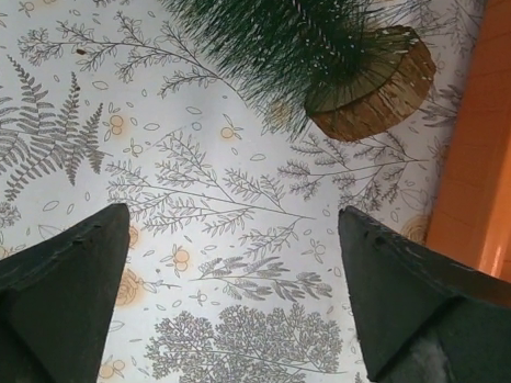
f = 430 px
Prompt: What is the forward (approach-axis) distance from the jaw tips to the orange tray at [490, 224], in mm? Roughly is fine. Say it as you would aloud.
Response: forty millimetres

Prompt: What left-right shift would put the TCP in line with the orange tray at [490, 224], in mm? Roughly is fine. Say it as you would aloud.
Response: right one hundred thirty-nine millimetres

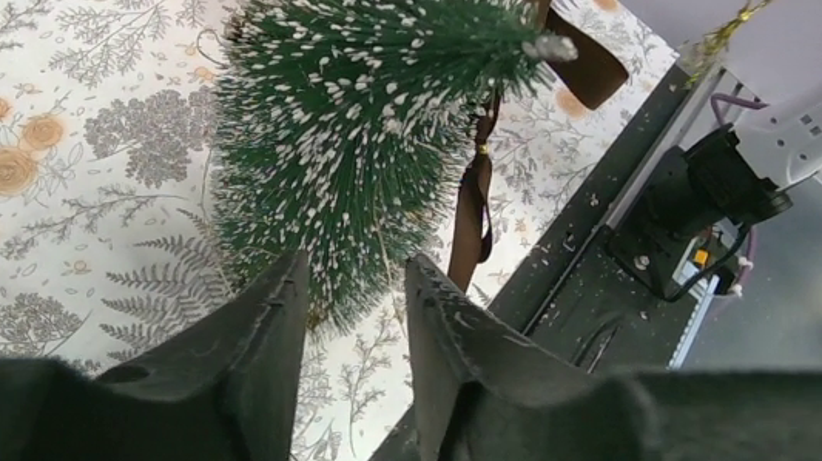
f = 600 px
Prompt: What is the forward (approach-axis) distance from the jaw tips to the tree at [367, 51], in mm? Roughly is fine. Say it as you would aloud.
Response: sixteen millimetres

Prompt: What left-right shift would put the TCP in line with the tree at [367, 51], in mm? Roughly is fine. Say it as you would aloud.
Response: right three millimetres

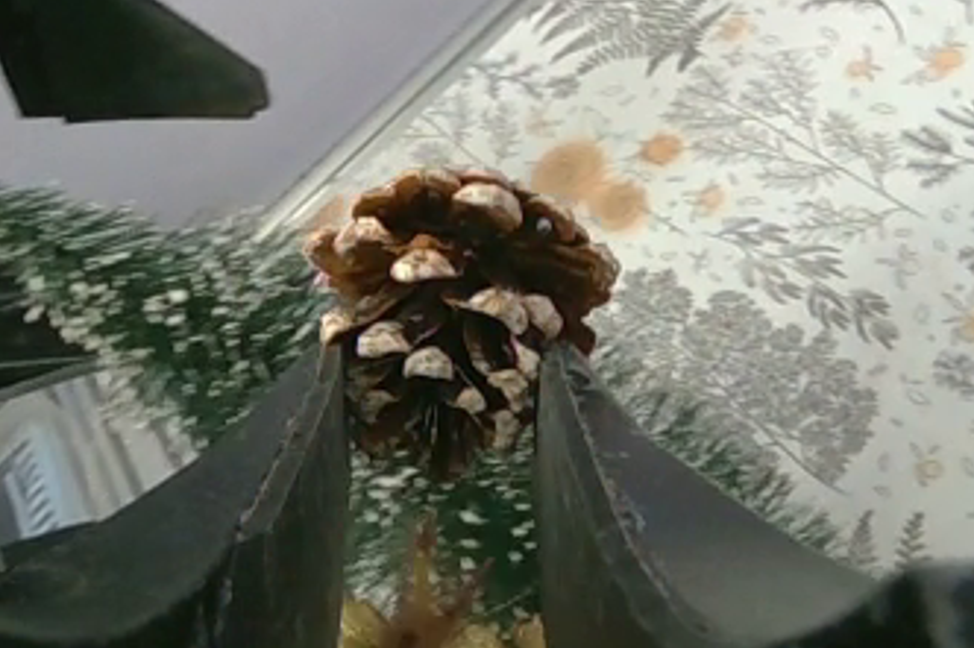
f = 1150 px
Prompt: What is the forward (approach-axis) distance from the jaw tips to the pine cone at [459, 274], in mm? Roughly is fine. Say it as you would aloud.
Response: twelve millimetres

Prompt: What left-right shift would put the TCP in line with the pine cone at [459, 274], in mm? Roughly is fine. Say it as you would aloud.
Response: right three millimetres

